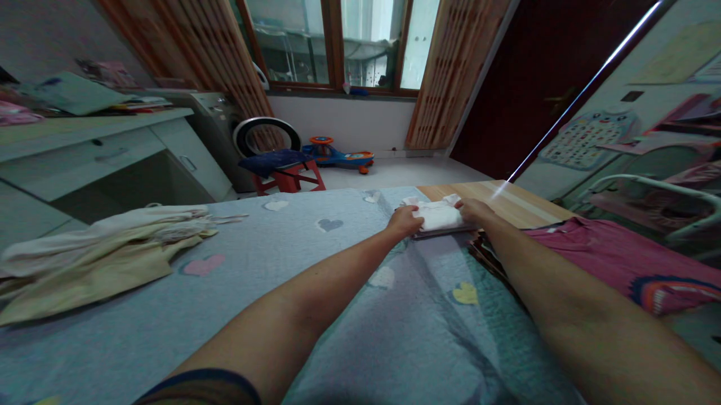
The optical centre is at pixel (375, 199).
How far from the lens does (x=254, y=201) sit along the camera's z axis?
23.72 inches

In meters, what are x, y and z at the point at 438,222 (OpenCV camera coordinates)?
(0.150, 0.073, 0.417)

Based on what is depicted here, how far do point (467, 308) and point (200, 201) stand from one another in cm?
140.5

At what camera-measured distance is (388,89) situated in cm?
189.7

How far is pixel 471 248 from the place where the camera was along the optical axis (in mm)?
423

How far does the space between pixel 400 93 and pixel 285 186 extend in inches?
72.57

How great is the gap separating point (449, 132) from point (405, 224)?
2490 millimetres

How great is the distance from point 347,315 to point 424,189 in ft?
1.805

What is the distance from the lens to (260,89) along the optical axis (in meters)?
1.402

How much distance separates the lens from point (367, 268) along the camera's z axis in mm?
265

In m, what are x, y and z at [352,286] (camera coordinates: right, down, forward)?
(-0.031, 0.154, 0.235)

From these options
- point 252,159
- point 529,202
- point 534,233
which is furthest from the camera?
point 252,159

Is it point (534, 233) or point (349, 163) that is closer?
point (534, 233)

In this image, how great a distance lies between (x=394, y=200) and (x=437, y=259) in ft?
0.918

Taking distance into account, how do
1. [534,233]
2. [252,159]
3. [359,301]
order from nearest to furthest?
1. [359,301]
2. [534,233]
3. [252,159]

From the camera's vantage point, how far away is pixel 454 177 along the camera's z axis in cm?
191.1

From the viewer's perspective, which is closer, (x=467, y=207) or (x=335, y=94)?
(x=467, y=207)

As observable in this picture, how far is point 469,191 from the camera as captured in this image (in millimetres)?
688

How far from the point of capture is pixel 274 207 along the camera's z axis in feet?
1.887

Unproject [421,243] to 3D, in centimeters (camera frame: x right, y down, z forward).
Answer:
(11.5, 14.6, 43.6)

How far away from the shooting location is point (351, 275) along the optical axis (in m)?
0.234

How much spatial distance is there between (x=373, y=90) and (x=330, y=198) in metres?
2.019
